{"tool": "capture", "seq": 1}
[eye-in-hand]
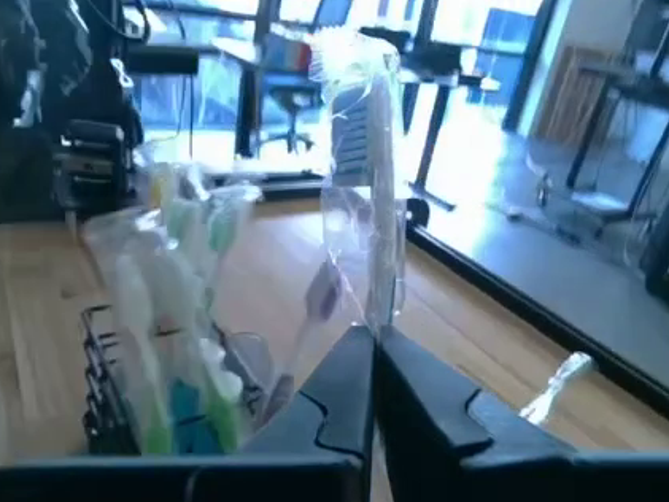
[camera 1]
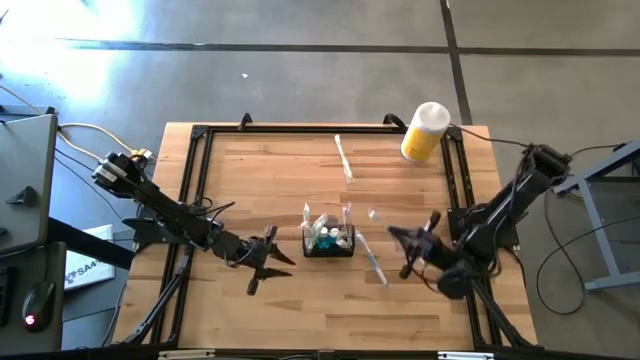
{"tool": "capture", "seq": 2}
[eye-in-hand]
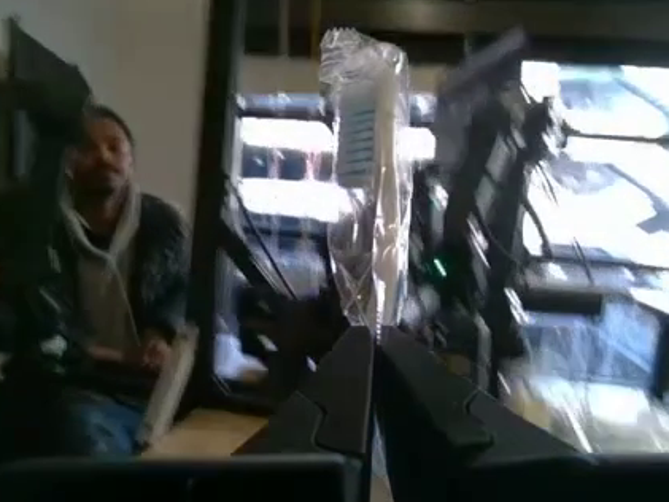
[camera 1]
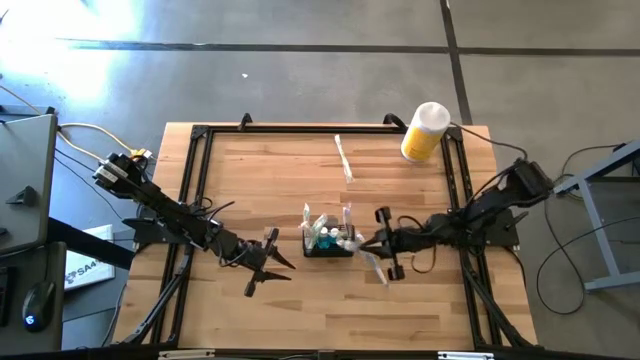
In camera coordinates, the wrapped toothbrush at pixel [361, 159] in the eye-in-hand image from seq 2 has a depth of 12cm.
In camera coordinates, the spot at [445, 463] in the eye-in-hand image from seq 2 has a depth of 6cm.
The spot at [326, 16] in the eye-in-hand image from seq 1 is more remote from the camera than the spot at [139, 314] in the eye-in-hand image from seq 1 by 312cm.
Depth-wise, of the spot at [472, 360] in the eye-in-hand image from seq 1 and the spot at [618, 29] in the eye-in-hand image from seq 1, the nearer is the spot at [472, 360] in the eye-in-hand image from seq 1.
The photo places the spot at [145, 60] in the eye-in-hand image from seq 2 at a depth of 306cm.
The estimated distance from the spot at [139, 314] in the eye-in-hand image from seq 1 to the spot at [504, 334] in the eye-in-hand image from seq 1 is 44cm.
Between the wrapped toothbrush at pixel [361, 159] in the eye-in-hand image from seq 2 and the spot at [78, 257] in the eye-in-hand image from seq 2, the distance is 121cm.
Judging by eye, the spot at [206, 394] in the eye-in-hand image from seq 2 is 64cm from the camera.
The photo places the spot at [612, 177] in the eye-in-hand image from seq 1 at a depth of 379cm.
